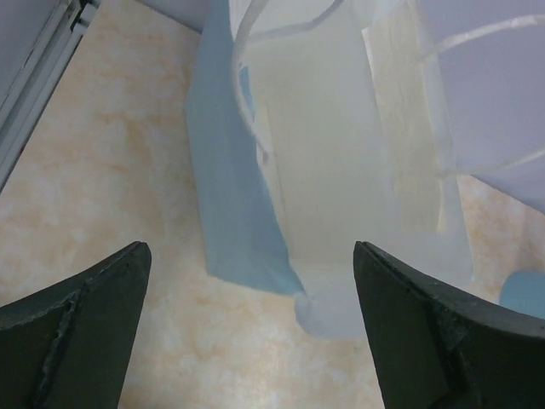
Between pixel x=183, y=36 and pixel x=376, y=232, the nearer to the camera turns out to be pixel x=376, y=232.
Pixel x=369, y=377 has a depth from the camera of 19 inches.
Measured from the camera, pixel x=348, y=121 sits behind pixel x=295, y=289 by 4 inches.
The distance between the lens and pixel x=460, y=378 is 3 inches.
